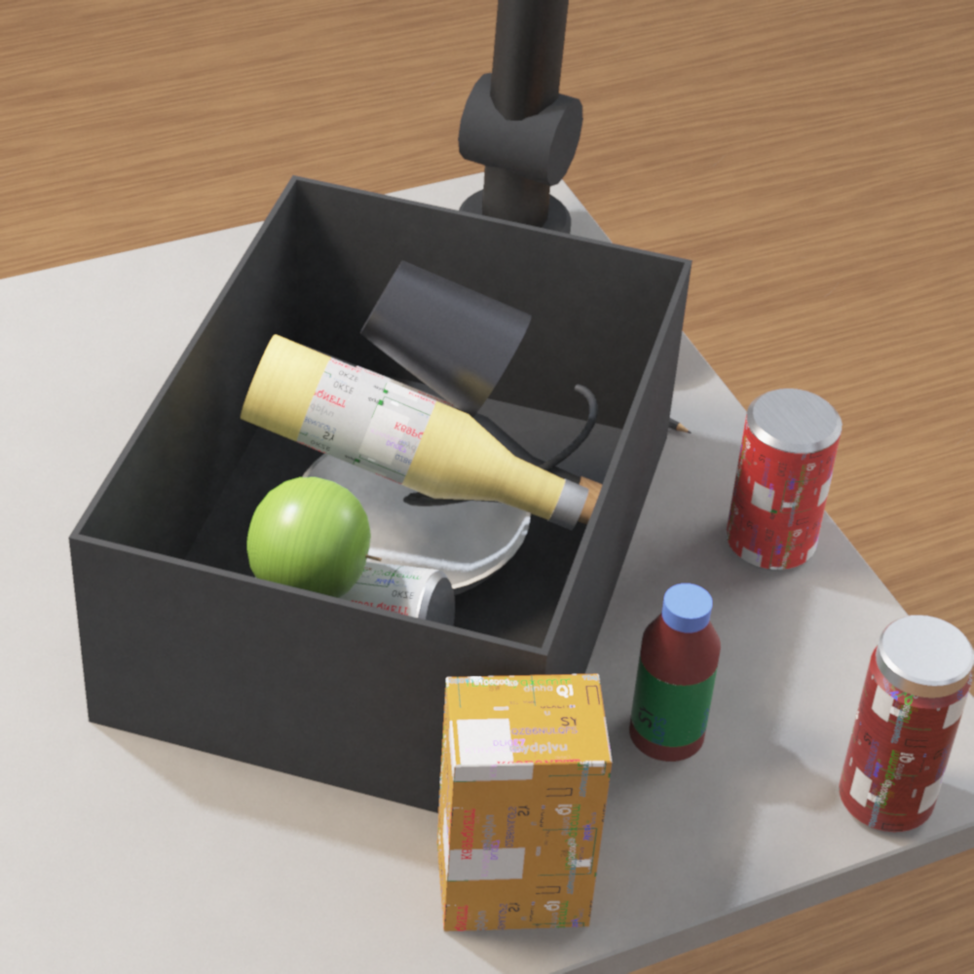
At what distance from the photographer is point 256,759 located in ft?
4.703

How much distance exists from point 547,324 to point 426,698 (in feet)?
1.302

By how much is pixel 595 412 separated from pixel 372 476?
0.551 feet

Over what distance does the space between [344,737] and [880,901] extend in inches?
40.78

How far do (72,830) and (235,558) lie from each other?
0.255 metres

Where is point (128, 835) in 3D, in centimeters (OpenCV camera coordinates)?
(-22.5, 21.8, 139.2)

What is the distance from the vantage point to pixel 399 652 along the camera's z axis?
1.325 meters

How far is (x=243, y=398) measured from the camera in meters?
1.619

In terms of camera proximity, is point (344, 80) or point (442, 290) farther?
point (344, 80)

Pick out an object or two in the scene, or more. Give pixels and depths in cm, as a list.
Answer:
- bottle (675,677): 140.3 cm
- cup (446,334): 148.6 cm

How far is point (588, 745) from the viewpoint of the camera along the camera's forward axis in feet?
4.132

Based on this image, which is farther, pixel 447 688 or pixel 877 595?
pixel 877 595

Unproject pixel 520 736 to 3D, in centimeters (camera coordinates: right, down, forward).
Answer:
(1.9, 14.2, 126.2)

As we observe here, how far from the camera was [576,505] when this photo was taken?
1464 mm

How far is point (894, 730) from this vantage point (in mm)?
1356

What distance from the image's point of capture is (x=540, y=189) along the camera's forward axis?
5.873 feet

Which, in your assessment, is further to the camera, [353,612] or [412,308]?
[412,308]

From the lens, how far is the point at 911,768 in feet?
4.510
